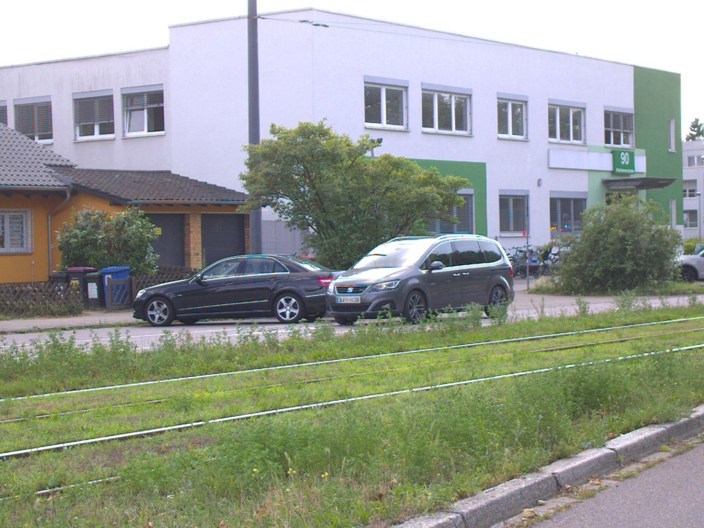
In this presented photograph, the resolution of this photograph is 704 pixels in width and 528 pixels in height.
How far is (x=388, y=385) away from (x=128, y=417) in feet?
11.0

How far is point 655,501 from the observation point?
886 cm

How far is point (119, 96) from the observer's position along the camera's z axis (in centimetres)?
5896

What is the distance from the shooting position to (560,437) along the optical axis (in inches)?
383

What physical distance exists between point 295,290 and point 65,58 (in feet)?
99.0

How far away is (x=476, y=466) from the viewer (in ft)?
28.9

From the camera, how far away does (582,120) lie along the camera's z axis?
67820 millimetres

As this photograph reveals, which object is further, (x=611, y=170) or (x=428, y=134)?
(x=611, y=170)

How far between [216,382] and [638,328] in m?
10.6

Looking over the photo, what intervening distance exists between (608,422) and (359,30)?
44.6 meters

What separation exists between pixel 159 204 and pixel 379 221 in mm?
10284

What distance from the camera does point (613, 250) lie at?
47584 millimetres

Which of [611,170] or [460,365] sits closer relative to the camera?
[460,365]

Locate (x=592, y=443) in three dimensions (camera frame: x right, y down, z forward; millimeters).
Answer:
(1475, 1094, 9846)

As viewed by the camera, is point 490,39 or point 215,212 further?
point 490,39

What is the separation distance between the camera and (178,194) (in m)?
46.8

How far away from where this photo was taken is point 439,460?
8.82 meters

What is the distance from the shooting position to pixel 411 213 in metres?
38.4

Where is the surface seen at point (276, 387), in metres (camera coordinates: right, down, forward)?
(-0.74, 1.20, 15.69)

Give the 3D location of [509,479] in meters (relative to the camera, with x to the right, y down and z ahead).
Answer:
(0.87, 1.18, 8.87)

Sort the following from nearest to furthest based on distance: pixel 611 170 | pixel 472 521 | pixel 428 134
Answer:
pixel 472 521
pixel 428 134
pixel 611 170

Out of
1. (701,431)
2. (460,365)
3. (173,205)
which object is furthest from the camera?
(173,205)

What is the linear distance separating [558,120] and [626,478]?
5688 centimetres
